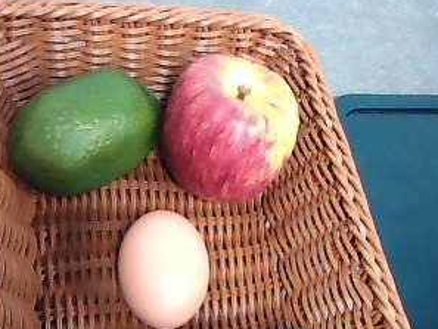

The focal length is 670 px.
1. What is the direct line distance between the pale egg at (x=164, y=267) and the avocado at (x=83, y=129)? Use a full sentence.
The pale egg at (x=164, y=267) and the avocado at (x=83, y=129) are 3 inches apart.
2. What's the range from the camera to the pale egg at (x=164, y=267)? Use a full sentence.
The estimated depth of the pale egg at (x=164, y=267) from the camera is 12 inches.
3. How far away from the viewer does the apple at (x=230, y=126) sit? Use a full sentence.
The distance between the camera and the apple at (x=230, y=126) comes out to 13 inches.
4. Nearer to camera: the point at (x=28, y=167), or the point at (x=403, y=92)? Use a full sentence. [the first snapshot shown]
Looking at the point at (x=28, y=167) and the point at (x=403, y=92), what sits nearer the lens is the point at (x=28, y=167).
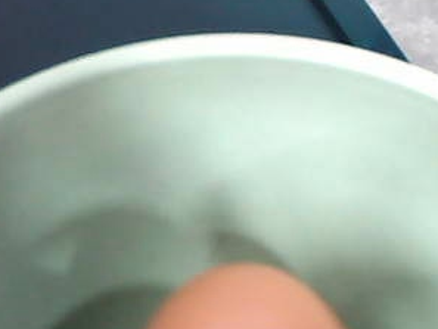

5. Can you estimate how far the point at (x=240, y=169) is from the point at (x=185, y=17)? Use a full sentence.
The vector from the point at (x=185, y=17) to the point at (x=240, y=169) has a length of 2 inches.
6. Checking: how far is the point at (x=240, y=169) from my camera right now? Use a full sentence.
The depth at the point at (x=240, y=169) is 5 inches.
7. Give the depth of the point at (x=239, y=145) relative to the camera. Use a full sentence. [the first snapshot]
Measured from the camera, the point at (x=239, y=145) is 13 inches away.
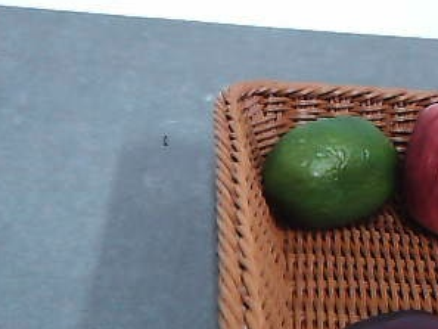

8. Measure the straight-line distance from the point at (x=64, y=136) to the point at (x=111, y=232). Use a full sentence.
The distance of the point at (x=64, y=136) from the point at (x=111, y=232) is about 5 inches.
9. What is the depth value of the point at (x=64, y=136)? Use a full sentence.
The point at (x=64, y=136) sits 19 inches from the camera.
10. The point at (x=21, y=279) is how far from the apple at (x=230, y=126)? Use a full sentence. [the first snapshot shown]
The real-world distance between the apple at (x=230, y=126) and the point at (x=21, y=279) is approximately 5 inches.
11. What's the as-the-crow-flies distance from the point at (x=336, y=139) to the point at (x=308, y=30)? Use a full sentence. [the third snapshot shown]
The distance from the point at (x=336, y=139) to the point at (x=308, y=30) is 16 inches.
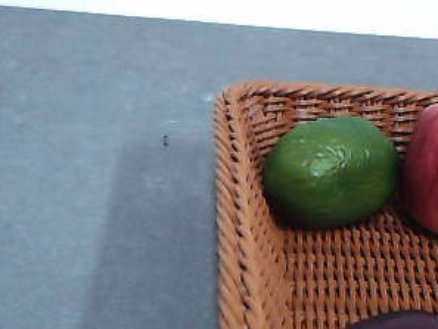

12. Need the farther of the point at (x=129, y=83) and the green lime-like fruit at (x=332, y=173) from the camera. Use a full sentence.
Between the green lime-like fruit at (x=332, y=173) and the point at (x=129, y=83), the one that lies farther from the camera is the point at (x=129, y=83).
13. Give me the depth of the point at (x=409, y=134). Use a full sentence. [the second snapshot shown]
The depth of the point at (x=409, y=134) is 4 inches.
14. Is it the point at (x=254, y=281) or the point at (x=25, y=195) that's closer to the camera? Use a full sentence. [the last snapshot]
In the depth comparison of the point at (x=254, y=281) and the point at (x=25, y=195), the closer one is the point at (x=254, y=281).
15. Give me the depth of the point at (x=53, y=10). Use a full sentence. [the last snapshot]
The camera sees the point at (x=53, y=10) at a depth of 28 inches.
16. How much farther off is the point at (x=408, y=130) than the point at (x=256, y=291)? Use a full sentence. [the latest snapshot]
Relative to the camera, the point at (x=408, y=130) is deeper than the point at (x=256, y=291) by 7 inches.
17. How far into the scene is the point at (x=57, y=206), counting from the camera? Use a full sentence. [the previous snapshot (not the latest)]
The point at (x=57, y=206) appears at a camera distance of 15 inches.
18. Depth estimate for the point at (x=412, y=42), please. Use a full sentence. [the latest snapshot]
The photo places the point at (x=412, y=42) at a depth of 29 inches.
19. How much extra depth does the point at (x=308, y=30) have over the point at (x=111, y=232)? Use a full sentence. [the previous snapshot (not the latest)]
From the viewpoint, the point at (x=308, y=30) is farther than the point at (x=111, y=232) by approximately 14 inches.
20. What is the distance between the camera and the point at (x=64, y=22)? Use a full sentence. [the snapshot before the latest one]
The depth at the point at (x=64, y=22) is 27 inches.
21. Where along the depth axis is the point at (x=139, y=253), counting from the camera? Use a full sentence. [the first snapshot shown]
The point at (x=139, y=253) is at a depth of 13 inches.
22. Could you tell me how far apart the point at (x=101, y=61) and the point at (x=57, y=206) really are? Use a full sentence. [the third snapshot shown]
The real-world distance between the point at (x=101, y=61) and the point at (x=57, y=206) is approximately 10 inches.
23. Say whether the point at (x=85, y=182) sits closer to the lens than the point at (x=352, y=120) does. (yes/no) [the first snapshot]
yes
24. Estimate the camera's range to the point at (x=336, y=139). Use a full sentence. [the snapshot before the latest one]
Seen from the camera, the point at (x=336, y=139) lies at a depth of 13 inches.
